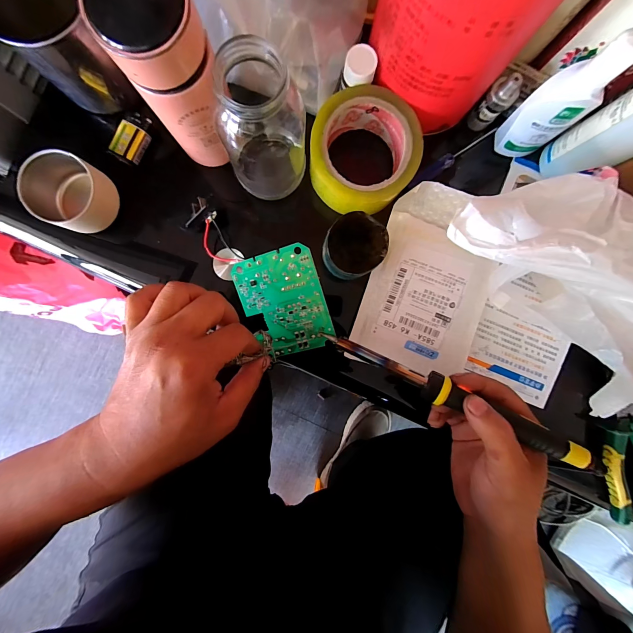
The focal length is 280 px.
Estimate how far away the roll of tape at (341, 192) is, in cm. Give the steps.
Edges: (367, 85), (368, 214)
Physical size across the view: about 12.9 cm
Size in the image = sqrt((368 - 367)^2 + (214 - 85)^2) = 129 px
Depth = focal length * physical size / size in the image = 280 * 12.9 / 129 = 28.0 cm
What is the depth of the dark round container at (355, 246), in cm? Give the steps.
Edges: (355, 211), (355, 279)
Physical size across the view: about 6.8 cm
Size in the image = 279 - 211 = 68 px
Depth = focal length * physical size / size in the image = 280 * 6.8 / 68 = 28.0 cm
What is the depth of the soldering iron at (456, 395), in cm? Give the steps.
Edges: (321, 336), (593, 461)
Physical size across the view: about 25.2 cm
Size in the image = sqrt((593 - 321)^2 + (461 - 336)^2) = 299 px
Depth = focal length * physical size / size in the image = 280 * 25.2 / 299 = 23.6 cm
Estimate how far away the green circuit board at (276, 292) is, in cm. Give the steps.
Edges: (267, 252), (298, 352)
Physical size across the view: about 10.3 cm
Size in the image = sqrt((298 - 267)^2 + (352 - 252)^2) = 105 px
Depth = focal length * physical size / size in the image = 280 * 10.3 / 105 = 27.5 cm
